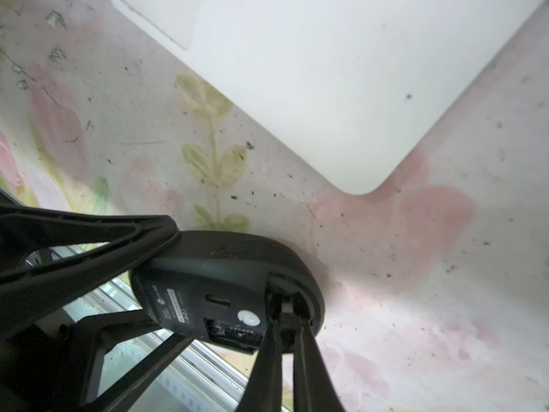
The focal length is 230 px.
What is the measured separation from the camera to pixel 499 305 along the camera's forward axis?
8.3cm

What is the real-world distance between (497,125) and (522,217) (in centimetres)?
3.0

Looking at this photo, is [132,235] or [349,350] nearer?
[132,235]

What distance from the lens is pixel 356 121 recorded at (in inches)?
2.82

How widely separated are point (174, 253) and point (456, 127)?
0.374 feet

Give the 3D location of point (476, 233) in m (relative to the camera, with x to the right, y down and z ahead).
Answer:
(0.071, 0.009, 0.077)

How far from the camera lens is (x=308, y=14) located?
6.7 cm

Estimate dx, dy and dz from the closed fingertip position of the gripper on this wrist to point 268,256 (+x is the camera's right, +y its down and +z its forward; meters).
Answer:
(-0.008, -0.029, 0.003)

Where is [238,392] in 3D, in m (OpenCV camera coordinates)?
(-0.031, 0.154, 0.209)

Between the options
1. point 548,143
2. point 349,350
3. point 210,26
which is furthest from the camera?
point 349,350

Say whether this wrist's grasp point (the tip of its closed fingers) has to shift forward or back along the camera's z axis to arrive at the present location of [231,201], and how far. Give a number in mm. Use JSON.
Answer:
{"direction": "forward", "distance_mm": 28}

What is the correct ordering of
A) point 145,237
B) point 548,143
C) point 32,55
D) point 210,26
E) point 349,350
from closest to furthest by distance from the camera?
point 548,143, point 210,26, point 145,237, point 349,350, point 32,55

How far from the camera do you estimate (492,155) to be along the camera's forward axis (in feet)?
0.220

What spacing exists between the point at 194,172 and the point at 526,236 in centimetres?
14.0

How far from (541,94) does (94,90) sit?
0.197 metres

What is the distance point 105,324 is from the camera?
0.472ft

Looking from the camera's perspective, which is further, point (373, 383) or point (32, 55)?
point (32, 55)

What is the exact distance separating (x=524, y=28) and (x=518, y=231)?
2.16 inches

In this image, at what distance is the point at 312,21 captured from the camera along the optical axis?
0.067 meters

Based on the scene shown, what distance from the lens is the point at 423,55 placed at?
0.058 metres

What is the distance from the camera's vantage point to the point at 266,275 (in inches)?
3.70

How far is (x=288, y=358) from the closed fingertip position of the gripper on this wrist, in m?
0.078

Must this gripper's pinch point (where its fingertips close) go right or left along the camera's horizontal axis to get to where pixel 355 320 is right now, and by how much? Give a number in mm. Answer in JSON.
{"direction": "right", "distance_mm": 37}

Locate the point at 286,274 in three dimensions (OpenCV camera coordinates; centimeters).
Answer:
(0.5, 2.6, 9.4)

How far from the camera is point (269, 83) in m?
0.080

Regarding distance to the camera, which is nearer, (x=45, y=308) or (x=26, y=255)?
(x=45, y=308)

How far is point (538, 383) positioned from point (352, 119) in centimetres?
12.2
